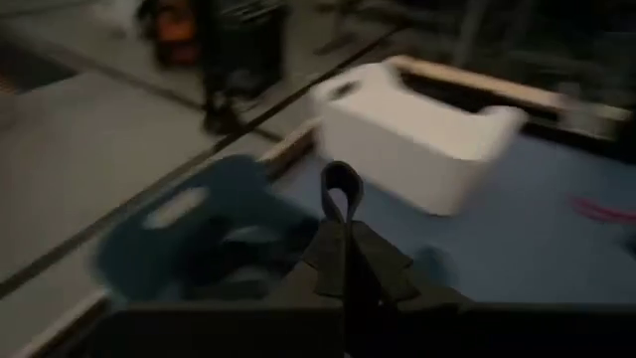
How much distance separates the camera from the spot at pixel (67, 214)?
around 1.43 m
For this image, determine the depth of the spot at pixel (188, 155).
around 1.79 m
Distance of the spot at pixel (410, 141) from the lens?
around 0.30 m
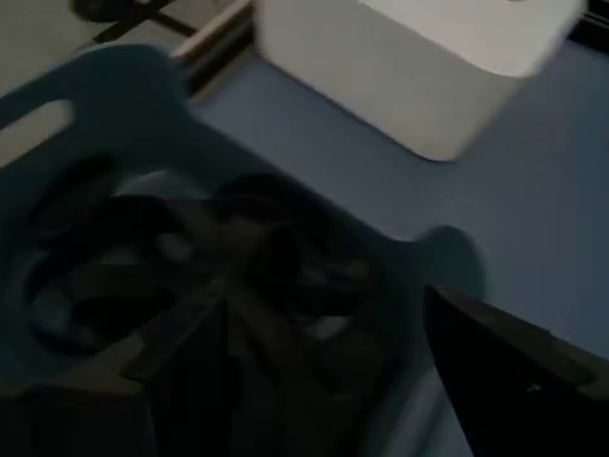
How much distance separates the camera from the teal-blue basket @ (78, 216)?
around 0.20 m
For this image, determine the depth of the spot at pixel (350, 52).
around 0.27 m
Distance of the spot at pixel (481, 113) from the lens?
around 0.25 m
